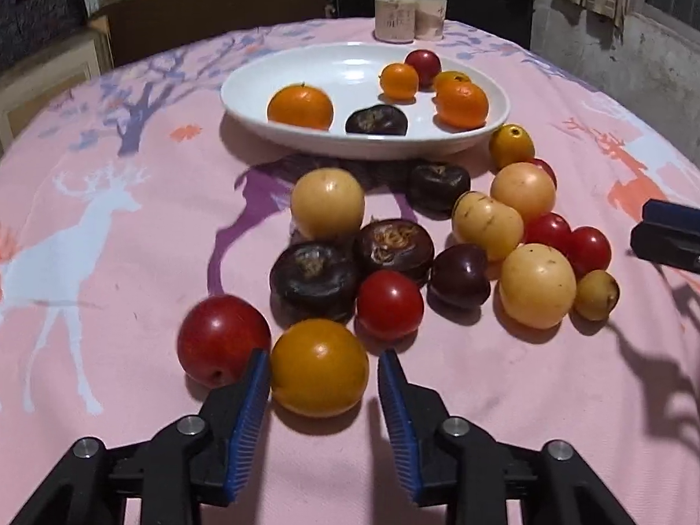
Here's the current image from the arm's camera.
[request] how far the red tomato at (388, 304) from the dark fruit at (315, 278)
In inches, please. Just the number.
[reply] 1.3
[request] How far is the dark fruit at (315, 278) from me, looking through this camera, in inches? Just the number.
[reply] 6.1
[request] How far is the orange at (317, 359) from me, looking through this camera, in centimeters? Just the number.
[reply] 11.9
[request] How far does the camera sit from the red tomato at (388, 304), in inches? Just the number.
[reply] 5.7
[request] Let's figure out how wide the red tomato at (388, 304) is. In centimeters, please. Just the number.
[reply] 2.9
